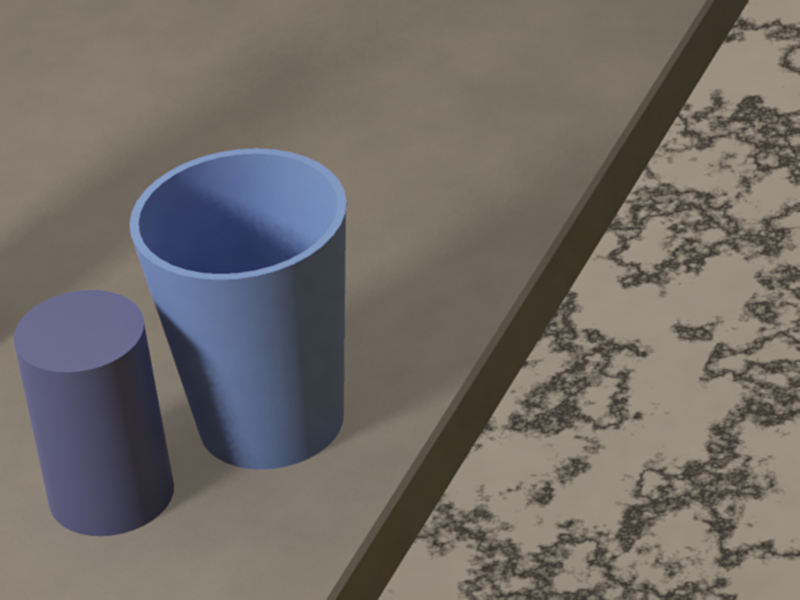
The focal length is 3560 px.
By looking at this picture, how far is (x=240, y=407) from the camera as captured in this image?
1239 millimetres

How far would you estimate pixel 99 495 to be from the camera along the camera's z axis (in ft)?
4.033

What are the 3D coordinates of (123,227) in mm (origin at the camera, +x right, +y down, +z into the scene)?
(-107, -28, 1383)

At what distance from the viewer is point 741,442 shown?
2278 millimetres

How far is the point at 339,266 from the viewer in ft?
4.012

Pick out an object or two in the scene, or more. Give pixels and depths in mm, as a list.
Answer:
- cup (258, 322): 1209 mm

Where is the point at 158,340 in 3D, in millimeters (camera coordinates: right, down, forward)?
(-90, 15, 1325)

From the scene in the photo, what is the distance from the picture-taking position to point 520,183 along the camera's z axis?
138.0cm

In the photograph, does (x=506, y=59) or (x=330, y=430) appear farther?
(x=506, y=59)

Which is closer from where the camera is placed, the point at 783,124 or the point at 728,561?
the point at 728,561

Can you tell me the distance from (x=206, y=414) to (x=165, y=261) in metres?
0.056

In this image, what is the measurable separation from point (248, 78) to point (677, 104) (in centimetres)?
17.6

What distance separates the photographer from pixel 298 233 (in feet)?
4.137

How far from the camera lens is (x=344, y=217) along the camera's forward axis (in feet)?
3.993

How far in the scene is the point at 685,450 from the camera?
2.278 meters

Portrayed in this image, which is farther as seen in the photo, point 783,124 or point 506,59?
point 783,124

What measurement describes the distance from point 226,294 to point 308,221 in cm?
6.7

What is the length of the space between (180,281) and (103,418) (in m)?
0.054
